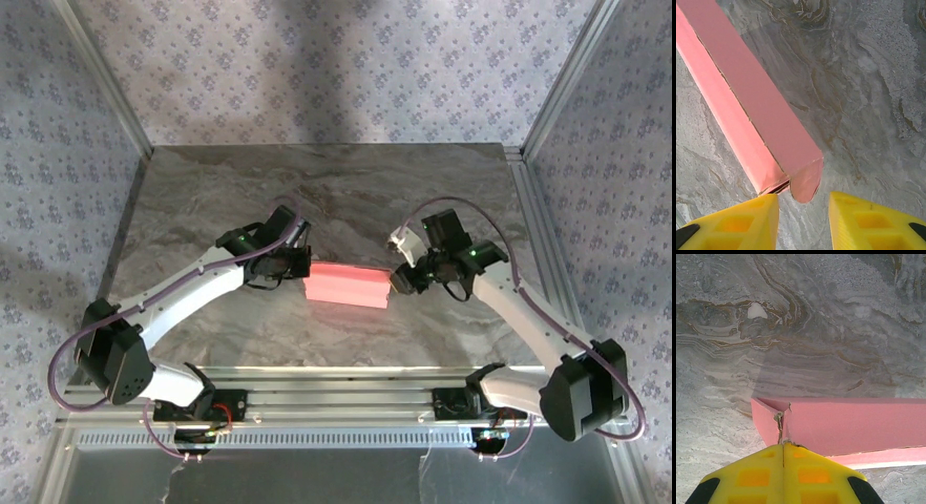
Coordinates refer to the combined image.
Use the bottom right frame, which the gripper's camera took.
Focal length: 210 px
* **fingertips to the paper box at (x=860, y=422) along approach axis:** 2.1cm
* **side shift to align with the paper box at (x=860, y=422):** right 4.2cm
* **the paper box at (x=860, y=422) above/below tool axis (wrist cam):** up 0.3cm
